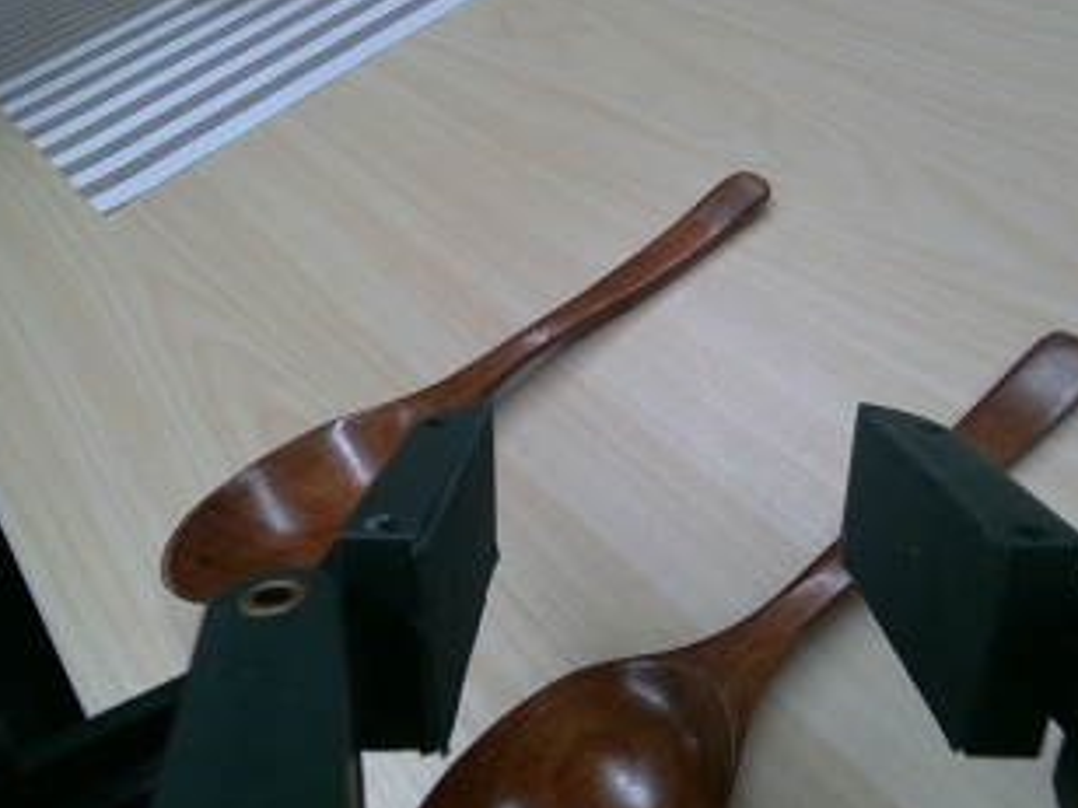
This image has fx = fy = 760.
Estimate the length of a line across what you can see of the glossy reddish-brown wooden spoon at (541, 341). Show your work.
Real span ≈ 18.2 cm
Endpoints: (173, 586), (767, 191)
Apparent span = √((767 − 173)² + (586 − 191)²) = 713 px
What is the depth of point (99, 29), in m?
0.383
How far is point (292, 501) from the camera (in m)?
0.180
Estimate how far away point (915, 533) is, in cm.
8.5
